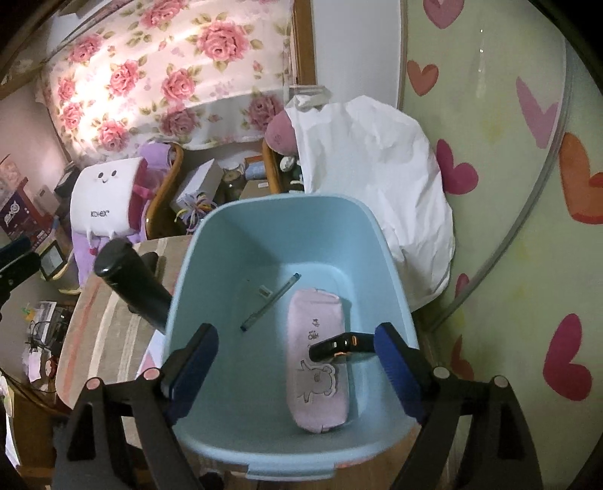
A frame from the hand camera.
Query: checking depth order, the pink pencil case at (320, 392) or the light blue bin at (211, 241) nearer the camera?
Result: pink pencil case
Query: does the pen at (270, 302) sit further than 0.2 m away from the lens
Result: yep
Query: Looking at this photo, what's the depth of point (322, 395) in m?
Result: 0.267
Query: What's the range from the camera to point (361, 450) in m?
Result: 0.137
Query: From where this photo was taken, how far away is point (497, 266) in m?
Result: 0.473
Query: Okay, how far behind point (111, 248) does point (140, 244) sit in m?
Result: 0.297
